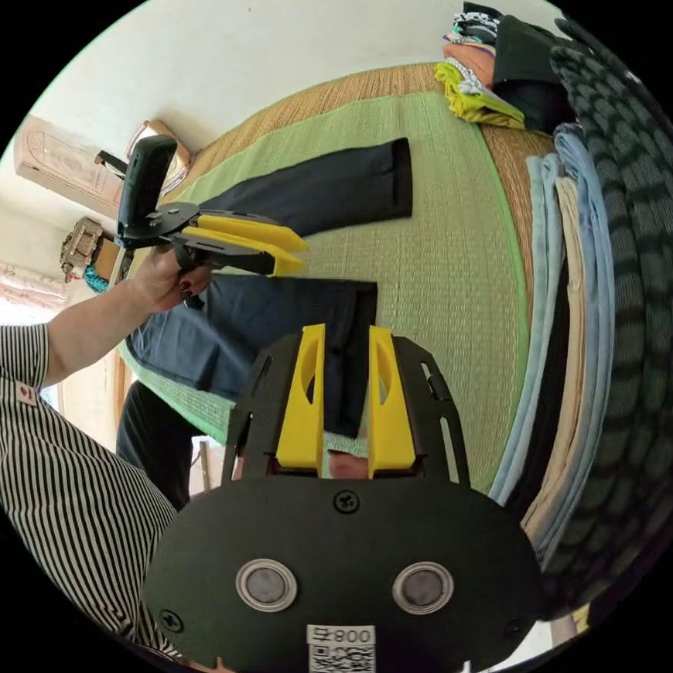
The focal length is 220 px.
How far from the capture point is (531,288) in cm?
14.2

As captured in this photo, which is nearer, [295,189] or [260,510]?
[260,510]

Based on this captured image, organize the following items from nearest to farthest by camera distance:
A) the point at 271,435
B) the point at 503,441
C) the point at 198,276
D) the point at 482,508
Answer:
the point at 482,508, the point at 271,435, the point at 503,441, the point at 198,276

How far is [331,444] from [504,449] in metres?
0.157

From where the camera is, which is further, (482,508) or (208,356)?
(208,356)

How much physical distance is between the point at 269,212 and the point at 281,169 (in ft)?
0.346

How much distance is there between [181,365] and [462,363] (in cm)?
41.2

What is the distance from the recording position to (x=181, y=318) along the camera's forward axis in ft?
1.141

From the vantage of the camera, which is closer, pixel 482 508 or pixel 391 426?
pixel 482 508

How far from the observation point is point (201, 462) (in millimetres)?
966

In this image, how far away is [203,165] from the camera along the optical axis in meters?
0.541

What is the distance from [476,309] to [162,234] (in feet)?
0.926

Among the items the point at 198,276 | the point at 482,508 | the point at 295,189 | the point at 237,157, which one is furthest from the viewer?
the point at 237,157

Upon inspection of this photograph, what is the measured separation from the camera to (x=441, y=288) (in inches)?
6.99

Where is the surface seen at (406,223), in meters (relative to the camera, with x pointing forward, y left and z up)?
(0.202, -0.073, 0.118)

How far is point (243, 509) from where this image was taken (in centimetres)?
4.2

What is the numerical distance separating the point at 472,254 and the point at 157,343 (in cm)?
57.8

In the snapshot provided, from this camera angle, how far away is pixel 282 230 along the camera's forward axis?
0.594ft

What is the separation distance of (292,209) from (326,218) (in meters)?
0.068

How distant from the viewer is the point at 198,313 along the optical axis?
0.312 m

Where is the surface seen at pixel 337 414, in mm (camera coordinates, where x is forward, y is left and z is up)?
(195, -1, -73)

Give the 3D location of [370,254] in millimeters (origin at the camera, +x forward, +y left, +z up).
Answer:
(213, -35, 85)

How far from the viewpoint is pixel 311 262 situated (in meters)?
0.243
